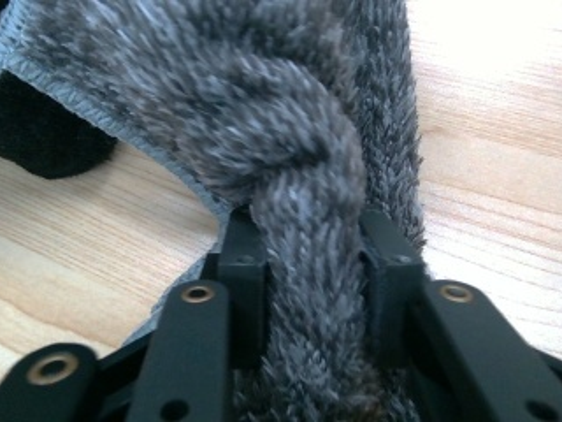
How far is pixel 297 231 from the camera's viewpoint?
0.077m

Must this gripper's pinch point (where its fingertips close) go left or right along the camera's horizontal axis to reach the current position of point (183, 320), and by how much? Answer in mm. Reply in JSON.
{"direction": "left", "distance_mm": 22}

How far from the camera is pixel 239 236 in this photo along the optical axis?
83mm

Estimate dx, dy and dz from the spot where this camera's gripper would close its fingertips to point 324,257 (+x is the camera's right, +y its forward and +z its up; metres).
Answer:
(0.002, -0.036, -0.003)

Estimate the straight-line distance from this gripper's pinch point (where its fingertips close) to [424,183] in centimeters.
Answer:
4.9

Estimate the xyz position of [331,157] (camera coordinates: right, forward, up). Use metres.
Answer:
(0.010, 0.079, 0.011)

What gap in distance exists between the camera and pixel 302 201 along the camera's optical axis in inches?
3.07

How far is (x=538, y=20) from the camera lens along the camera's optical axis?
0.149 metres

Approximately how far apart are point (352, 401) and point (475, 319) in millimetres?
29

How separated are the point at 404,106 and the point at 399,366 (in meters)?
0.063

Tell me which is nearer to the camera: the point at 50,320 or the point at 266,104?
the point at 266,104

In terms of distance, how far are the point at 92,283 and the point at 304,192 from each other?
0.091m

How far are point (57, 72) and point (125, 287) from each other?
0.073 m

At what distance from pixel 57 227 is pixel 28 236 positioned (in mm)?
11

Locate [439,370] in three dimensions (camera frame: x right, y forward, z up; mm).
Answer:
(25, 61, -25)

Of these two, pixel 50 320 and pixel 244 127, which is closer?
pixel 244 127

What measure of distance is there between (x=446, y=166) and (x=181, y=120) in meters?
0.094

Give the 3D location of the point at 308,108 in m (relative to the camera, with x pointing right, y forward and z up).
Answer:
(0.005, 0.078, 0.021)

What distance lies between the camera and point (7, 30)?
0.259 feet

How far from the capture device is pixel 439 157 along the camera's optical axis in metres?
0.134

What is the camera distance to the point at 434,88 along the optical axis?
5.64 inches

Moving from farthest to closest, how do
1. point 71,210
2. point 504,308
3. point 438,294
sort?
point 71,210, point 504,308, point 438,294

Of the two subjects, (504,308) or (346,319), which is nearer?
(346,319)

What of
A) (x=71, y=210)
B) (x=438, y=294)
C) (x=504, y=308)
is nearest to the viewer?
(x=438, y=294)

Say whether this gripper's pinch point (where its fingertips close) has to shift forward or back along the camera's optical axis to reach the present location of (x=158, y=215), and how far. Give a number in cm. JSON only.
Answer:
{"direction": "forward", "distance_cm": 2.4}

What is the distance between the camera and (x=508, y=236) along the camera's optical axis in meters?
0.122

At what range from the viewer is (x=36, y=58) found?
0.081m
